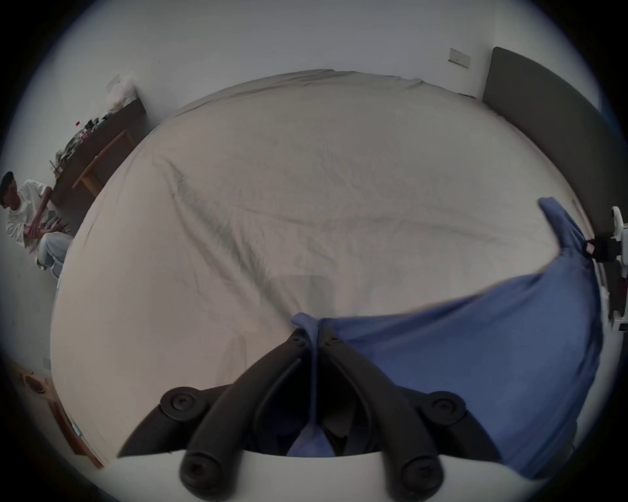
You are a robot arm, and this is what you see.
**Question:** Taking 26 centimeters as the threshold, is the surface at 332,303 beyond it from the camera? Yes or no?
**Answer:** no

**Question:** how far away is the surface at 236,170 from the camera in this shot
**Answer:** It's roughly 21.8 centimeters from the lens.

**Question:** Looking at this photo, is the surface at 388,352 farther from the camera than the surface at 181,183? Yes or no?
**Answer:** no

**Question:** please estimate depth for the surface at 273,177
**Answer:** Maybe 20.2 centimeters.

**Question:** Please report the distance between the lens and the surface at 323,173.
**Answer:** About 19.9 centimeters.

**Question:** Estimate the distance that separates the surface at 236,170 and the surface at 181,183.
**Answer:** That's roughly 10.0 centimeters.

